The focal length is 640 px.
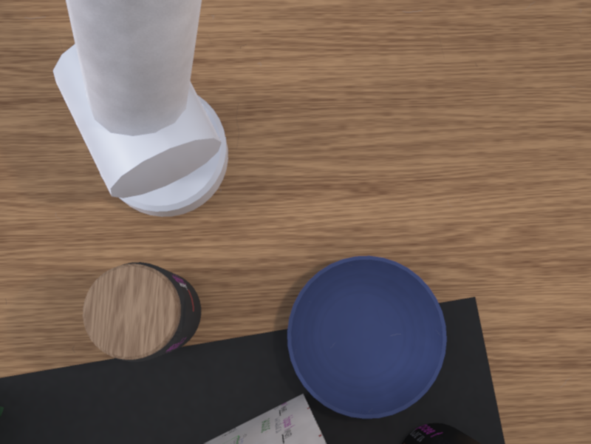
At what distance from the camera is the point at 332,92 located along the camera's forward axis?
56.7 centimetres

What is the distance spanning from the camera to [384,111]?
56.6cm

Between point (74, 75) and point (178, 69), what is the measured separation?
0.357ft

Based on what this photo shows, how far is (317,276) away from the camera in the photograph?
513mm

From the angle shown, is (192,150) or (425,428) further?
(425,428)

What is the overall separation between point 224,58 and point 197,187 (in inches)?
5.05

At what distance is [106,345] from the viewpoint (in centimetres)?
40.6

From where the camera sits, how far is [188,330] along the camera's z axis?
46.3cm

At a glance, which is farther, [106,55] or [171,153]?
[171,153]

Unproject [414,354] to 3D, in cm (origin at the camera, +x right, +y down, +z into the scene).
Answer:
(9.7, 10.8, 52.7)

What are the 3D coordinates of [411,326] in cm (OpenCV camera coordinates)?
(9.6, 8.6, 53.3)

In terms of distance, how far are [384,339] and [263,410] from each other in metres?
0.115

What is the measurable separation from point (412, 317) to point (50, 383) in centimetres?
30.0

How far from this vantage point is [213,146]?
1.418 feet

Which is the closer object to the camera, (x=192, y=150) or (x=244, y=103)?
(x=192, y=150)

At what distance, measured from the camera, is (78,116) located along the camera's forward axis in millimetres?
410

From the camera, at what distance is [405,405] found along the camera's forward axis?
50.1 cm

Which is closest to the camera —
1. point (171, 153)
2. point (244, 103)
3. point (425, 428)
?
point (171, 153)

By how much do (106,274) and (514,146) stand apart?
14.31 inches

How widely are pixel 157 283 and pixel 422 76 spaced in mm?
307

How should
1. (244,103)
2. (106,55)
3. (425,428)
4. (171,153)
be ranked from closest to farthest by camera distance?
(106,55), (171,153), (425,428), (244,103)

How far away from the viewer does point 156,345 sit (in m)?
0.407

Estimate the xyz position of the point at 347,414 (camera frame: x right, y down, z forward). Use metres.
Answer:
(0.040, 0.148, 0.498)
